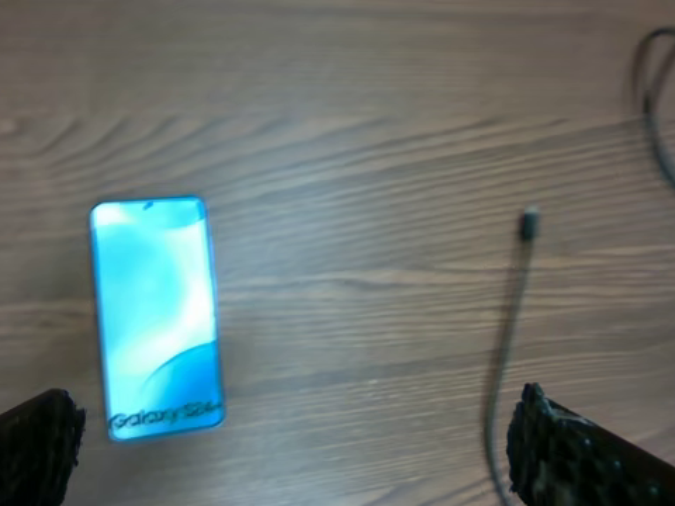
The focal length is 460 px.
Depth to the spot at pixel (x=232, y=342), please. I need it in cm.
31.7cm
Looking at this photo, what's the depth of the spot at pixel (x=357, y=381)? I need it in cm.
34.3cm
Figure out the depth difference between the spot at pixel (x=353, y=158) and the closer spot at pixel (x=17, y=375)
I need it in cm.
8.2cm
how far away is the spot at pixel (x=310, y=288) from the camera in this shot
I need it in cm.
33.7cm
